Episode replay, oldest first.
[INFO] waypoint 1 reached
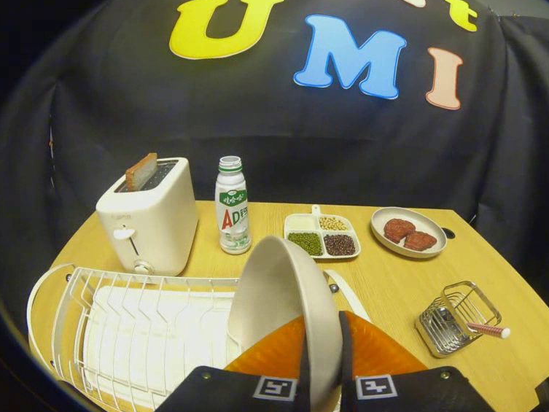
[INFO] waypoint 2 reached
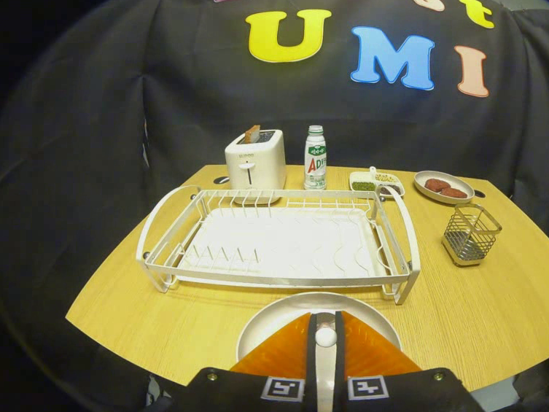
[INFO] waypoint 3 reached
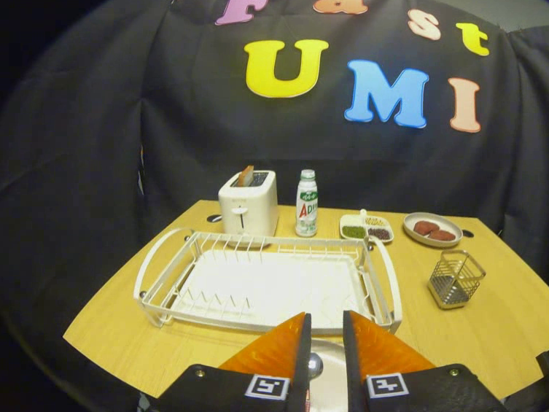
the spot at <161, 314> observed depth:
13.6 inches.
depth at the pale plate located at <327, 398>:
7.4 inches.
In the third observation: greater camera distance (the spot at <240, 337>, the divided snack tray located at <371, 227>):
The divided snack tray located at <371, 227>.
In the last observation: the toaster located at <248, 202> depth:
21.0 inches.
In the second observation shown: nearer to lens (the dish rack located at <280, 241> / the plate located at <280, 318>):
The plate.
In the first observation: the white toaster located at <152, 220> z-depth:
11.7 inches.
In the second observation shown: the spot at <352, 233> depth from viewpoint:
17.1 inches.
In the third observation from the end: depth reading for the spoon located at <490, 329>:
5.6 inches.
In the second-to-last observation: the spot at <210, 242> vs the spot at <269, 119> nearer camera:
The spot at <210, 242>.
